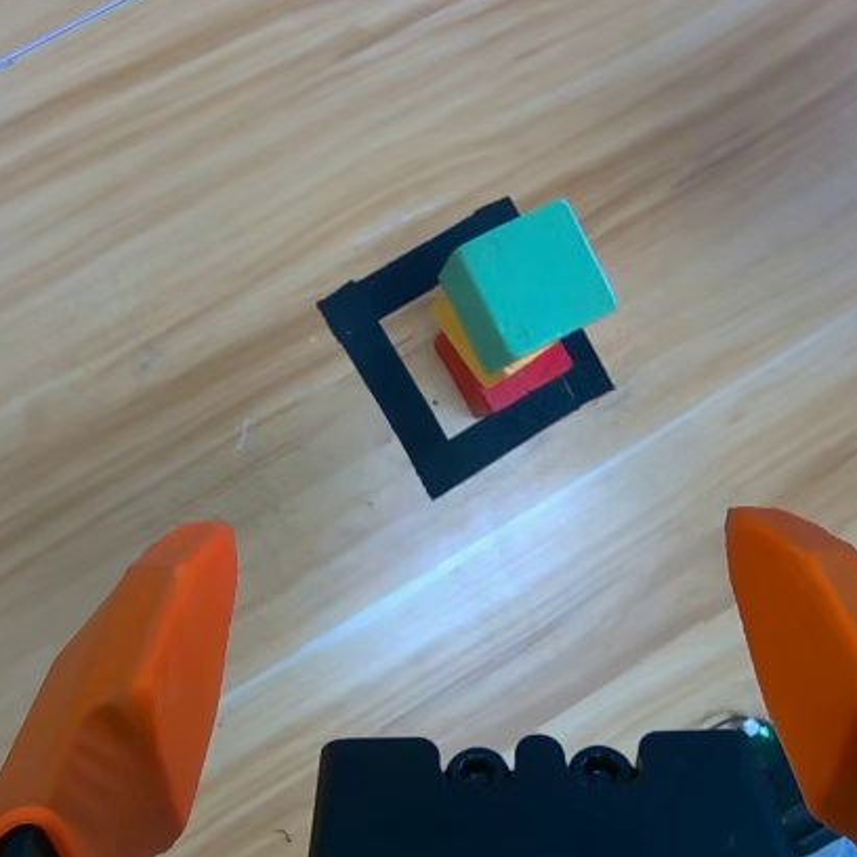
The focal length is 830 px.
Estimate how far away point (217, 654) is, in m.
0.125
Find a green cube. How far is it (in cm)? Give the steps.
Position in the image: (526, 284)
Opposite edges: (461, 316), (591, 251)
Apparent size = √((591 - 461)² + (316 - 251)²) = 145 px
Real size ≈ 4.7 cm
Depth = focal length × real size / apparent size = 830 × 4.7 / 145 = 26.9 cm
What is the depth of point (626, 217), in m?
0.389
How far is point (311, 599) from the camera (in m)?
0.374
